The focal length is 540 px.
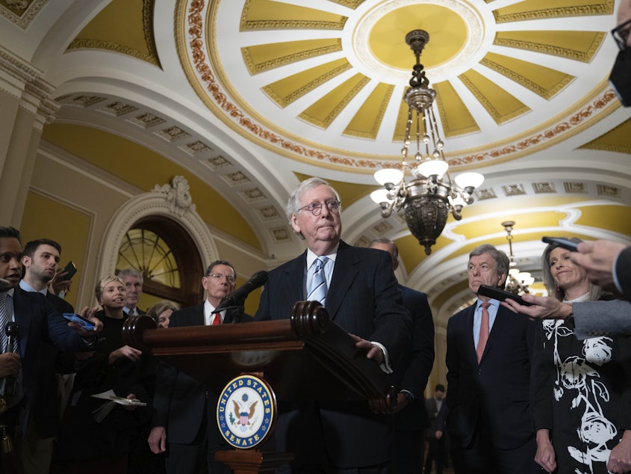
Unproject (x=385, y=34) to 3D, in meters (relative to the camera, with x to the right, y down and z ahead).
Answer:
(0.80, -2.31, 6.20)

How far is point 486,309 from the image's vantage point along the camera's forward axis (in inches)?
115

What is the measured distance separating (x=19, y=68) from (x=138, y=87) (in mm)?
1763

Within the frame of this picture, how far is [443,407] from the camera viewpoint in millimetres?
5008

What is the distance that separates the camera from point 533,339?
255 cm

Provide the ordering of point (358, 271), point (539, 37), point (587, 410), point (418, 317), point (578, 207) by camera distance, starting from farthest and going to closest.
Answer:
point (578, 207) → point (539, 37) → point (418, 317) → point (587, 410) → point (358, 271)

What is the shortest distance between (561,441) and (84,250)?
18.1ft

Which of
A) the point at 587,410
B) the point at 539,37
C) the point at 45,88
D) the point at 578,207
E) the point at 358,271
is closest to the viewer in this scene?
the point at 358,271

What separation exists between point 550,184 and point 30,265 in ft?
25.6

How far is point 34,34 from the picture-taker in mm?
4457

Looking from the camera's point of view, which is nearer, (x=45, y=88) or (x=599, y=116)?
(x=45, y=88)

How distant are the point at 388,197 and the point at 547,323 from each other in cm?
361

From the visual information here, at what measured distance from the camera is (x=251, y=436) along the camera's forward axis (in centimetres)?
121

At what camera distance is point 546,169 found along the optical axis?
801 cm

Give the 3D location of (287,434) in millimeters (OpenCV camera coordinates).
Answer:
(-71, 508, 1403)

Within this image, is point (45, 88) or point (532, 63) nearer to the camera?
point (45, 88)

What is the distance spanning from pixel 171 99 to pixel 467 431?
5.21m

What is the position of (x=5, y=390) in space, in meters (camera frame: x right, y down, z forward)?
(-1.25, 0.62, 2.20)

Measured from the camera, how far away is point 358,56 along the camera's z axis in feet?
21.4

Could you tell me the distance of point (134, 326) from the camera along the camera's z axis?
51.0 inches

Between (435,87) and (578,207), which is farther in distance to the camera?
(578,207)

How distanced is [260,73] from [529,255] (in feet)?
26.8

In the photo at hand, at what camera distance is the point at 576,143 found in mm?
7473
